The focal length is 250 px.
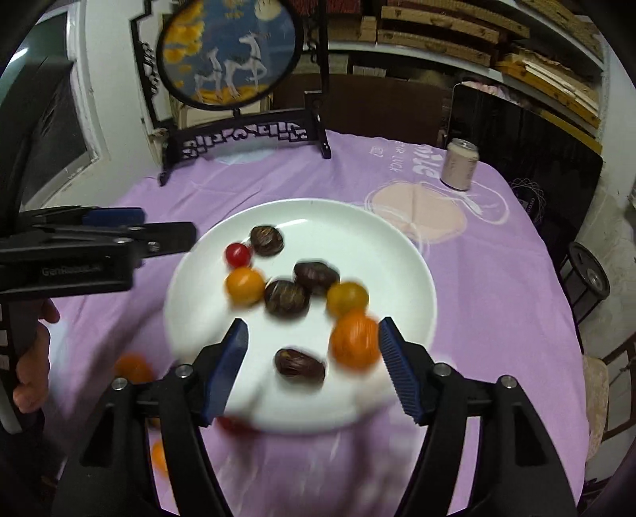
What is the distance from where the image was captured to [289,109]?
464 millimetres

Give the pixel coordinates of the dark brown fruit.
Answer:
(298,364)

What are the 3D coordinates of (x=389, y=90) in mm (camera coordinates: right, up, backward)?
(330, 750, -862)

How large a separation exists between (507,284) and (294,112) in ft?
1.68

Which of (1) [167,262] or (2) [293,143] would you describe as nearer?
(1) [167,262]

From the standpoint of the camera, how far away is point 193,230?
136mm

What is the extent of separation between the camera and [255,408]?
0.510 ft

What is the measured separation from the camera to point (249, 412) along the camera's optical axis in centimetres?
14.5

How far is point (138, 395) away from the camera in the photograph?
60 millimetres

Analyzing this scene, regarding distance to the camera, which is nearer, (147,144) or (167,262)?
(167,262)

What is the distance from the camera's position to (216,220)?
329mm

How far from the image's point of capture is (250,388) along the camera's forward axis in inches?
6.89

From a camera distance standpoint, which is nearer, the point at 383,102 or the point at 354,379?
the point at 354,379

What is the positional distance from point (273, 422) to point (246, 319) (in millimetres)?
108

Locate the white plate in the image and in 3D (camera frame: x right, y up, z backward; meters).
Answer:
(397, 254), at (0.089, 0.006, -0.253)

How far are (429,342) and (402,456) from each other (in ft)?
0.32

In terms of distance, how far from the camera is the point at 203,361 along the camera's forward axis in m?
0.08

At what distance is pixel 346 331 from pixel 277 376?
0.07m

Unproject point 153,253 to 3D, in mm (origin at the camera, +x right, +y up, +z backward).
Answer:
(-84, 4, -107)
